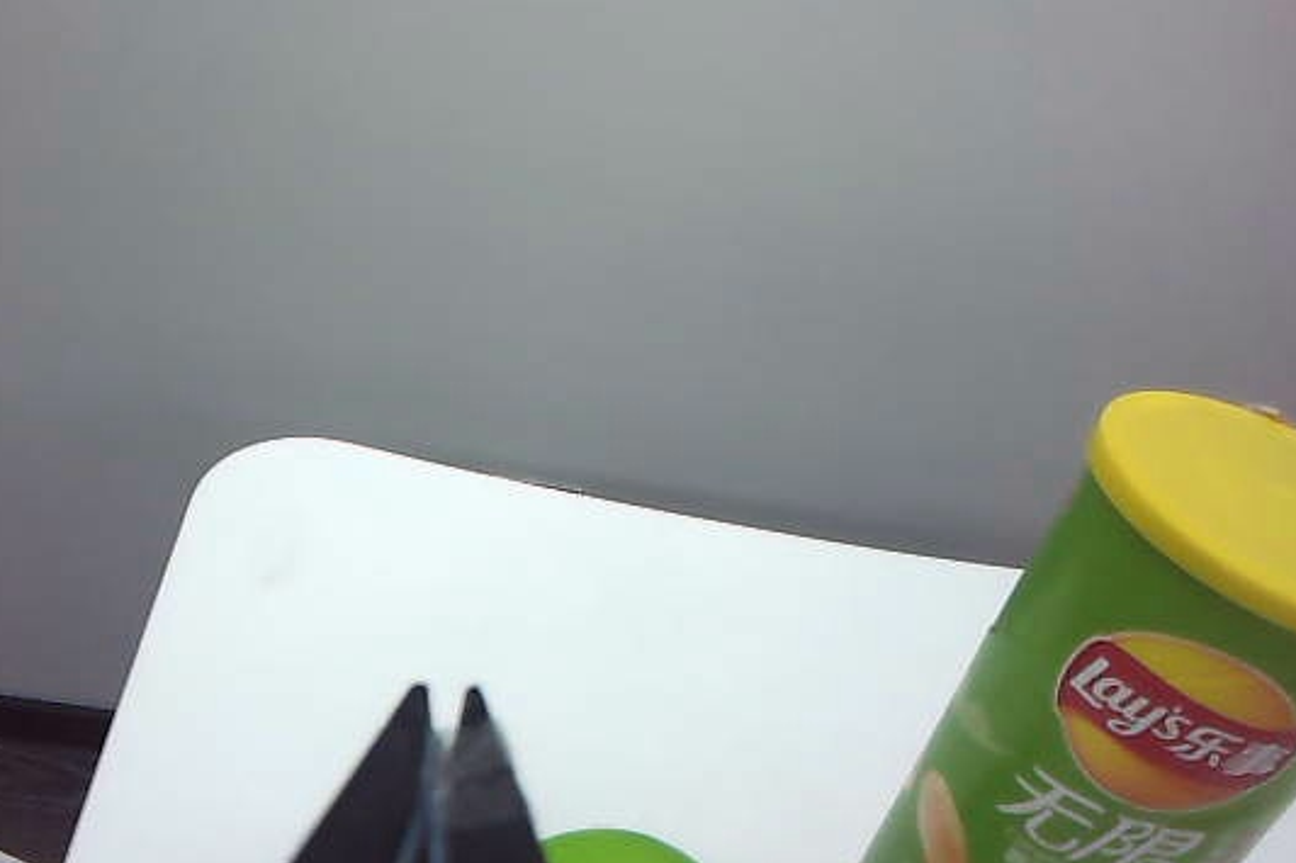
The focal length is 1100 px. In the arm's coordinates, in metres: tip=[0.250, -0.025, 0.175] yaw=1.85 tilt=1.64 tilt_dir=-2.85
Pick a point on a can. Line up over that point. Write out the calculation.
Can: pixel (1124, 677)
Spot straight below the gripper: below the picture
Error right in the picture ~ 0.139 m
Error up in the picture ~ 0.101 m
Picture right, in the arm's axes = (cos(yaw), sin(yaw)) = (cos(1.85), sin(1.85)) = (-0.276, 0.961)
Picture up, in the arm's axes = (-sin(yaw), cos(yaw)) = (-0.961, -0.276)
Move = error right * picture right + error up * picture up = 0.139 * (-0.276, 0.961) + 0.101 * (-0.961, -0.276) = (-0.135, 0.106) m
Target = tip + move = (0.250, -0.025) + (-0.135, 0.106) = (0.115, 0.081) m
Length of the move = sqrt((-0.135)**2 + 0.106**2) = 0.172 m
Lined up before moving (within 0.02 m)? 0.172 >= 0.02, so no
